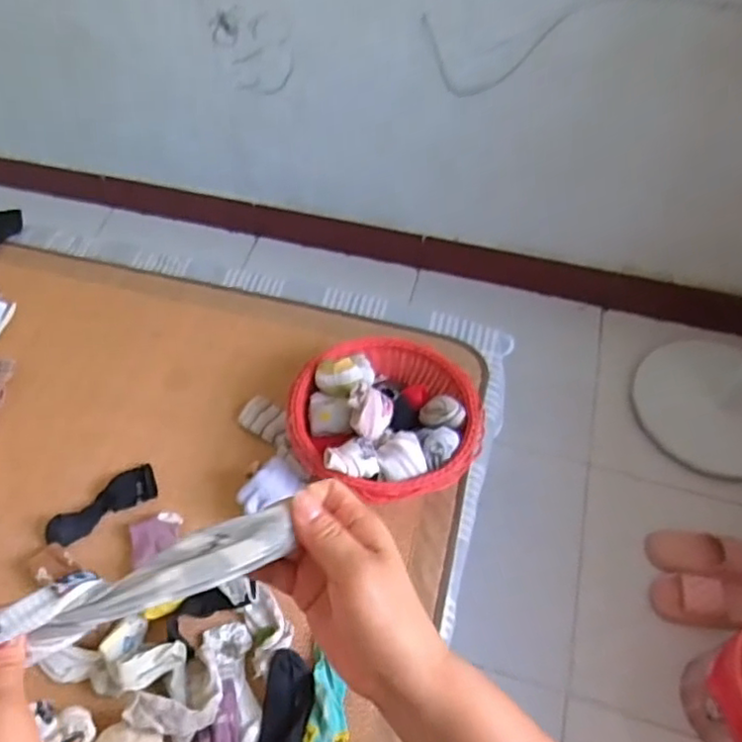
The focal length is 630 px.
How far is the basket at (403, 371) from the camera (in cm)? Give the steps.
Opposite edges: (287, 419), (484, 419)
Real size ≈ 30.7 cm
Size in pixels = 484 - 287 = 197 px
Distance = focal length × real size / size in pixels = 630 × 30.7 / 197 = 98.2 cm
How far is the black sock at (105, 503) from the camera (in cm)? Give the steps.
Opposite edges: (44, 538), (155, 476)
Real size ≈ 19.9 cm
Size in pixels = √((155 - 44)² + (538 - 476)²) = 127 px
Distance = focal length × real size / size in pixels = 630 × 19.9 / 127 = 98.7 cm
